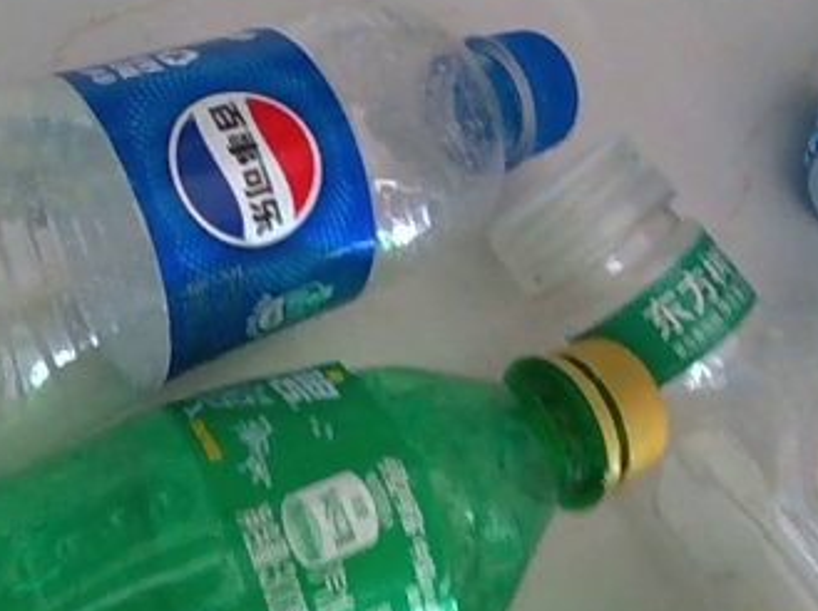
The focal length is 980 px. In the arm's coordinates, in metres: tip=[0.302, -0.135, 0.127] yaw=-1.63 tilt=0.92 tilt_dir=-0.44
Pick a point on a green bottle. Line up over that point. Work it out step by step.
Green bottle: pixel (192, 599)
Going straight down, the gripper lands at: (260, 575)
Gap right in the picture ≈ -0.009 m
Gap up in the picture ≈ -0.004 m
Picture right, in the arm's axes = (cos(yaw), sin(yaw)) = (cos(-1.63), sin(-1.63)) = (-0.059, -0.998)
Picture up, in the arm's axes = (-sin(yaw), cos(yaw)) = (0.998, -0.059)
Move = gap right · picture right + gap up · picture up = -0.009 · (-0.059, -0.998) + (-0.004) · (0.998, -0.059) = (-0.003, 0.009) m
Target = tip + move = (0.302, -0.135) + (-0.003, 0.009) = (0.299, -0.126) m
Distance to move = √((-0.003)² + 0.009²) = 0.009 m
Already lined up (within 0.02 m)? 0.009 < 0.02, so yes
